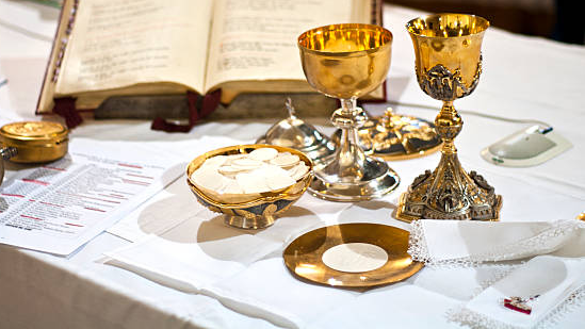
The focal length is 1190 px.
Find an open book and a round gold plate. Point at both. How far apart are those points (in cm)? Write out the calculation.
Open book: pixel (204, 25), depth ≈ 167.3 cm
Round gold plate: pixel (351, 233), depth ≈ 128.1 cm
Difference in the image plane ≈ 31.0 cm
Depth difference = 167.3 - 128.1 = 39.2 cm
Total distance = √(difference in the image plane² + depth difference²) = √(31.0² + 39.2²) = 50.0 cm
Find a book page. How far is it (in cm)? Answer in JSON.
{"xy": [141, 26], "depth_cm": 167.7}
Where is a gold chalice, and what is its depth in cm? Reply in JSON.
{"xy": [448, 85], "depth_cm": 127.5}
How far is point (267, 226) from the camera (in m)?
1.31
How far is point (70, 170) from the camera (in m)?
1.47
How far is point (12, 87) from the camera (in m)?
1.77
